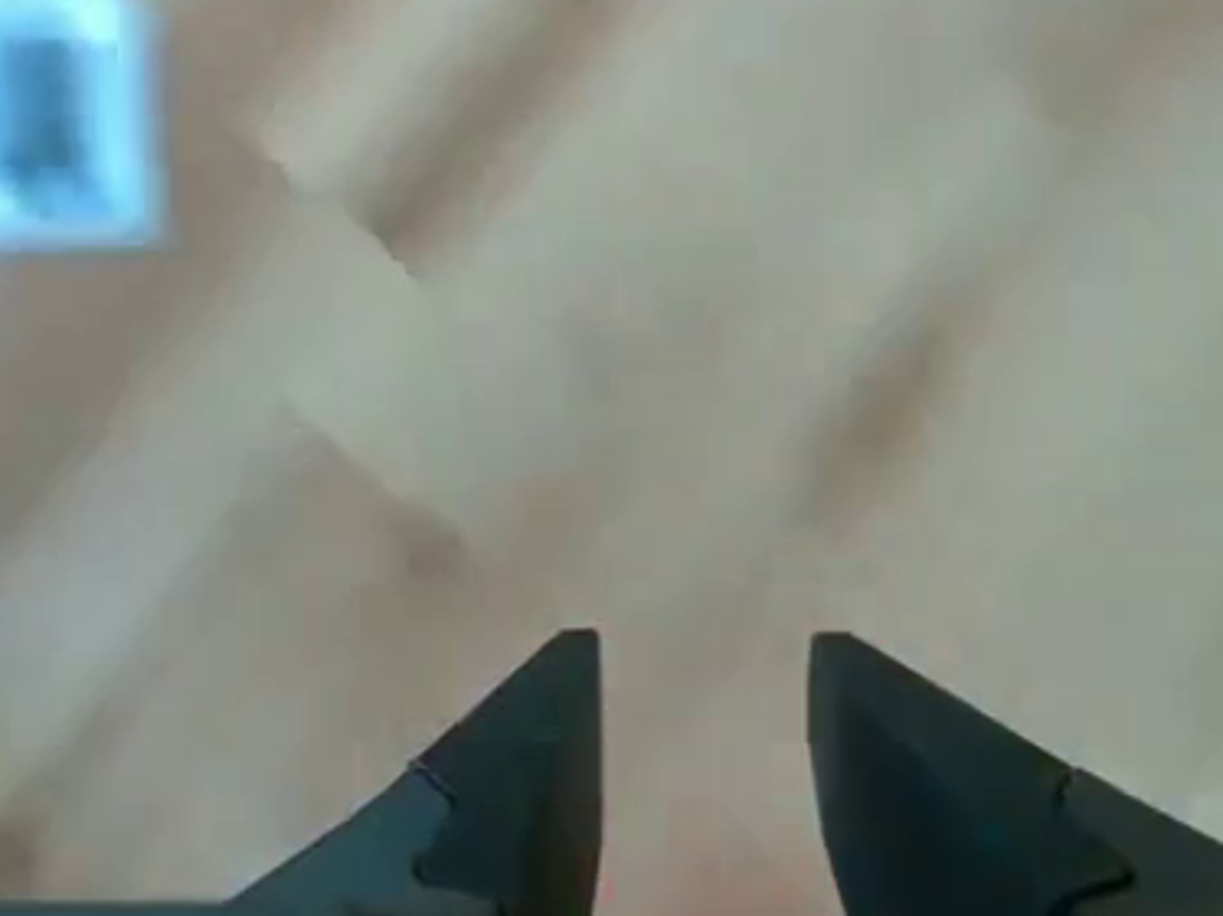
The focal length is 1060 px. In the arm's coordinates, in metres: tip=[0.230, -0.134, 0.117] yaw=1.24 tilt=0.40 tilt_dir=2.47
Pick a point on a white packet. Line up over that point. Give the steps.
White packet: pixel (1, 135)
Where the gripper would land: (597, 608)
Error right in the image ~ -0.124 m
Error up in the image ~ 0.098 m
Image right, in the arm's axes = (cos(yaw), sin(yaw)) = (cos(1.24), sin(1.24)) = (0.325, 0.946)
Image up, in the arm's axes = (-sin(yaw), cos(yaw)) = (-0.946, 0.325)
Move = error right * image right + error up * image up = -0.124 * (0.325, 0.946) + 0.098 * (-0.946, 0.325) = (-0.133, -0.085) m
Goal = tip + move = (0.230, -0.134) + (-0.133, -0.085) = (0.097, -0.219) m
Length of the move = sqrt((-0.133)**2 + (-0.085)**2) = 0.158 m
Lined up before moving (within 0.02 m)? 0.158 >= 0.02, so no
